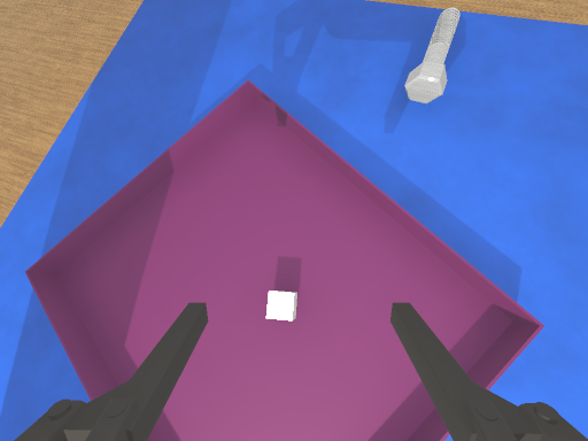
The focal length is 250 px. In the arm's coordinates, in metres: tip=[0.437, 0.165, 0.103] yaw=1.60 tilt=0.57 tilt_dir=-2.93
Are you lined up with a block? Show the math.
Block: at (281, 306)
Going straight down, the gripper lands at: (312, 301)
Gap right in the picture ≈ -0.023 m
Gap up in the picture ≈ -0.002 m
Picture right, in the arm's axes = (cos(yaw), sin(yaw)) = (cos(1.60), sin(1.60)) = (-0.029, 1.000)
Picture up, in the arm's axes = (-sin(yaw), cos(yaw)) = (-1.000, -0.029)
Move = gap right × picture right + gap up × picture up = -0.023 × (-0.029, 1.000) + (-0.002) × (-1.000, -0.029) = (0.003, -0.023) m
Goal = tip + move = (0.437, 0.165) + (0.003, -0.023) = (0.440, 0.142) m
Length of the move = √(0.003² + (-0.023)²) = 0.023 m
Lined up (within 0.02 m)? 0.023 ≥ 0.02, so no
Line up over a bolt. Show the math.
Bolt: at (432, 71)
Going straight down, the gripper lands at: (312, 301)
Gap right in the picture ≈ 0.114 m
Gap up in the picture ≈ 0.202 m
Picture right, in the arm's axes = (cos(yaw), sin(yaw)) = (cos(1.60), sin(1.60)) = (-0.029, 1.000)
Picture up, in the arm's axes = (-sin(yaw), cos(yaw)) = (-1.000, -0.029)
Move = gap right × picture right + gap up × picture up = 0.114 × (-0.029, 1.000) + 0.202 × (-1.000, -0.029) = (-0.205, 0.108) m
Goal = tip + move = (0.437, 0.165) + (-0.205, 0.108) = (0.232, 0.273) m
Length of the move = √((-0.205)² + 0.108²) = 0.232 m
Lined up before moving (within 0.02 m)? 0.232 ≥ 0.02, so no
